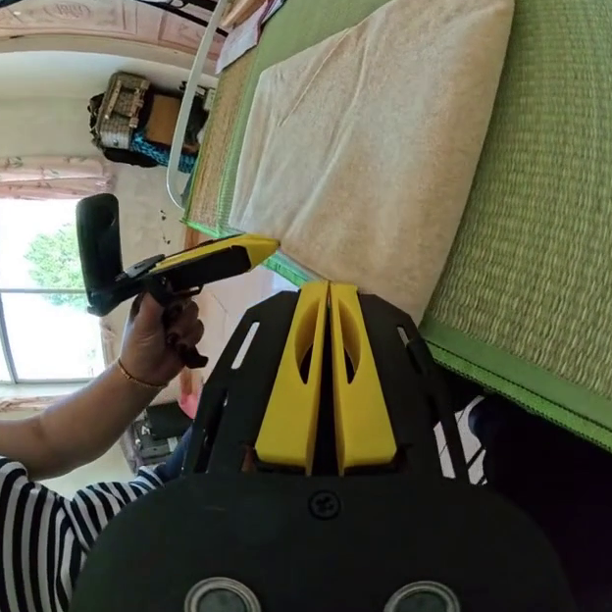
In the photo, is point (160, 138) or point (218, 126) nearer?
point (218, 126)

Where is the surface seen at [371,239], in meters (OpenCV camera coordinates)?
(0.047, -0.048, 0.190)

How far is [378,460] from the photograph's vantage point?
5.9cm

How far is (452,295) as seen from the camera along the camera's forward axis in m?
0.16

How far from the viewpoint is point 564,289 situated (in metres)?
0.10

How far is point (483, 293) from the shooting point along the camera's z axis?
142mm

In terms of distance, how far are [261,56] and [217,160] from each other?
0.861 ft

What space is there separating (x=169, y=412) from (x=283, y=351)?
333.0cm

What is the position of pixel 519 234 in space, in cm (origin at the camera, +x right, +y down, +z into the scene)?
(12.2, -4.0, 12.4)

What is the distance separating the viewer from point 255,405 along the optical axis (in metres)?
0.07

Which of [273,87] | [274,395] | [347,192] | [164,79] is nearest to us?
[274,395]

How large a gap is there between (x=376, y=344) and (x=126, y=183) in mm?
2889

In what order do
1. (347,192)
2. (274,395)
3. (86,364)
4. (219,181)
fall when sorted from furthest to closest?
(86,364)
(219,181)
(347,192)
(274,395)

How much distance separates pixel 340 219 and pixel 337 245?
0.87 inches

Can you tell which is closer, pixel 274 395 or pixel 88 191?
pixel 274 395

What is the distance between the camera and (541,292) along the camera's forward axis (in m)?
0.11

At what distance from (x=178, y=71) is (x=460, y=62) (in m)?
2.10

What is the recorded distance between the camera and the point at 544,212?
0.363 ft

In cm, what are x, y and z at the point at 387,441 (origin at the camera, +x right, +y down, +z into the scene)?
(2.0, 3.4, 6.2)

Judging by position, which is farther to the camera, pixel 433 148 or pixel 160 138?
pixel 160 138

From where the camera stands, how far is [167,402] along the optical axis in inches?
119.26

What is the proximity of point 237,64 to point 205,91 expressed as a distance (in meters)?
1.52

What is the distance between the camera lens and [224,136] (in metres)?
0.56
